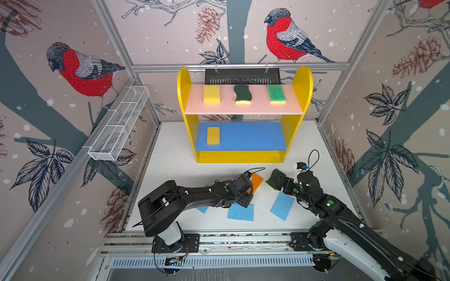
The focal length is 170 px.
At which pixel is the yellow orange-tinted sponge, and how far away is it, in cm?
(213, 132), 94.6 cm
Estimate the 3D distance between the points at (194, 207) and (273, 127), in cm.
65.8
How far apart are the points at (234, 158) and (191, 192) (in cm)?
51.9
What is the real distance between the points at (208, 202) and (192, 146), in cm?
38.5
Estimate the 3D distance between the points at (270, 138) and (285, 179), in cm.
28.9
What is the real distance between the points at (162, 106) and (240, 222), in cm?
88.7
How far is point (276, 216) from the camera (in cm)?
81.8
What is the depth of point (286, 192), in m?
0.710
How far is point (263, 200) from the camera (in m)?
0.873
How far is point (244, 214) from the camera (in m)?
0.815
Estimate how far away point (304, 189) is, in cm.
61.6
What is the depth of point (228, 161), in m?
1.003
